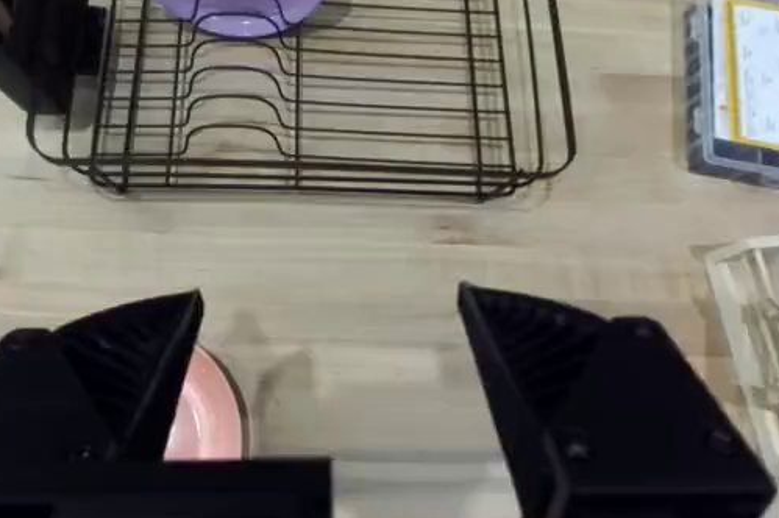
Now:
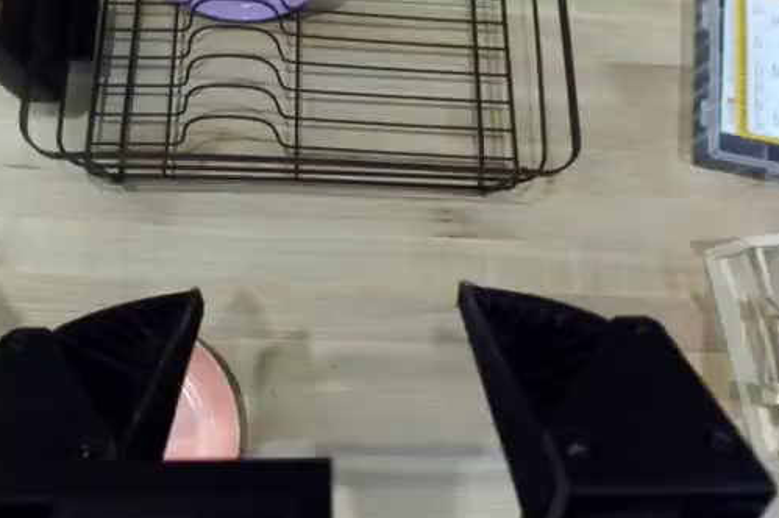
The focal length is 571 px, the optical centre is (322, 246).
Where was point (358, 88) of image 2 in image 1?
[357, 100]
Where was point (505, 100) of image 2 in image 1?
[501, 110]
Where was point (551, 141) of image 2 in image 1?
[548, 146]
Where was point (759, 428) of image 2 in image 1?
[767, 432]
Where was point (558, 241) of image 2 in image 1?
[557, 246]
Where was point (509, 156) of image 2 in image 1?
[507, 164]
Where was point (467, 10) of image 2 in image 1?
[462, 25]
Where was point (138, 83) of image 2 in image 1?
[142, 96]
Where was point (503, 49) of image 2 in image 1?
[498, 61]
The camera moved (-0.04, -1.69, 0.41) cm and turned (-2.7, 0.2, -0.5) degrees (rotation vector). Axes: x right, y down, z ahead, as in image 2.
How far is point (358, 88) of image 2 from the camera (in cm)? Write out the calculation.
Same point in image 1: (357, 100)
Lens distortion: small
Corrected for the turn = (357, 100) rotated by (2.7, -0.2, 0.5) degrees = (357, 71)
Disparity in y = 71 - 88 = -17 px
Pixels from centre = 71 - 246 = -175 px
Depth = (focal length * move down - pixels from centre * move ahead) / disparity = (571 * (-1.69) - (-175) * 0.41) / (-17) = (-964.99 - (-71.75)) / (-17) = -893.24 / (-17) = 52.5 cm
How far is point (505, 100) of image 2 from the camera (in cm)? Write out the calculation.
Same point in image 1: (501, 110)
Lens distortion: small
Corrected for the turn = (501, 110) rotated by (2.7, -0.2, 0.5) degrees = (502, 83)
Disparity in y = 83 - 100 = -17 px
Pixels from centre = 83 - 246 = -163 px
Depth = (focal length * move down - pixels from centre * move ahead) / disparity = (571 * (-1.69) - (-163) * 0.41) / (-17) = (-964.99 - (-66.83)) / (-17) = -898.16 / (-17) = 52.8 cm
